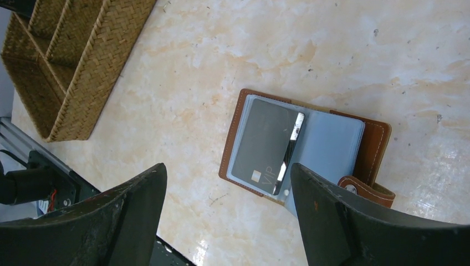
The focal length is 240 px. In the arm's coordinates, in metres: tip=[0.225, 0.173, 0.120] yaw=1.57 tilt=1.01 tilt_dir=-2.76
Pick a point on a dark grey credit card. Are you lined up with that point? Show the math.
Dark grey credit card: at (266, 147)
Spot straight below the gripper: (280, 159)
Gap right in the image ≈ -0.014 m
Gap up in the image ≈ 0.012 m
Image right, in the arm's axes = (cos(yaw), sin(yaw)) = (cos(1.57), sin(1.57)) = (0.001, 1.000)
Image up, in the arm's axes = (-sin(yaw), cos(yaw)) = (-1.000, 0.001)
Move = gap right × image right + gap up × image up = -0.014 × (0.001, 1.000) + 0.012 × (-1.000, 0.001) = (-0.012, -0.014) m
Goal = tip + move = (0.225, 0.173) + (-0.012, -0.014) = (0.213, 0.159) m
Length of the move = √((-0.012)² + (-0.014)²) = 0.018 m
Lined up (within 0.02 m)? 0.018 < 0.02, so yes
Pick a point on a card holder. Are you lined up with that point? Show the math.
Card holder: at (359, 184)
Spot straight below the gripper: (280, 159)
Gap right in the image ≈ 0.070 m
Gap up in the image ≈ -0.012 m
Image right, in the arm's axes = (cos(yaw), sin(yaw)) = (cos(1.57), sin(1.57)) = (0.001, 1.000)
Image up, in the arm's axes = (-sin(yaw), cos(yaw)) = (-1.000, 0.001)
Move = gap right × image right + gap up × image up = 0.070 × (0.001, 1.000) + (-0.012) × (-1.000, 0.001) = (0.012, 0.070) m
Goal = tip + move = (0.225, 0.173) + (0.012, 0.070) = (0.237, 0.243) m
Length of the move = √(0.012² + 0.070²) = 0.071 m
Lined up (within 0.02 m)? 0.071 ≥ 0.02, so no
